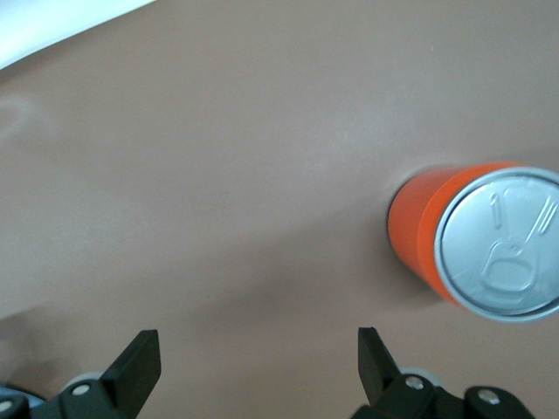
axial distance tip to the can at pixel (489,240): 20.5 cm
lateral move to align with the can at pixel (489,240): 24.1 cm to the right
